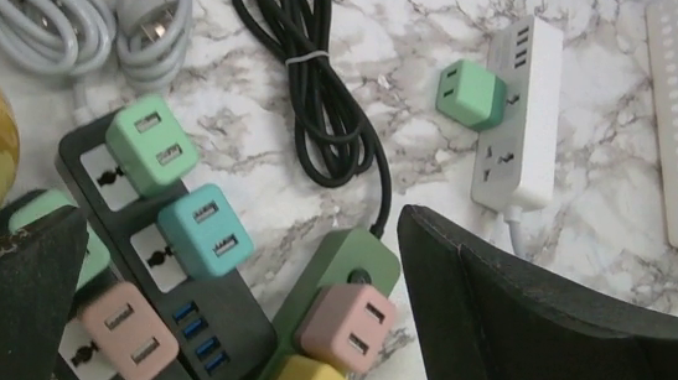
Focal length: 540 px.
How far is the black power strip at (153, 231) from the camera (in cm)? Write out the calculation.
Real size ≈ 15.6 cm
Endpoints: (86, 125), (244, 375)
Apparent size = sqrt((244 - 86)^2 + (375 - 125)^2) = 296 px
Distance = focal length * real size / apparent size = 540 * 15.6 / 296 = 28.5 cm
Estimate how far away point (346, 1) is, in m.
0.41
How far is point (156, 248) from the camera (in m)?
0.28
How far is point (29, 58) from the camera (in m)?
0.29
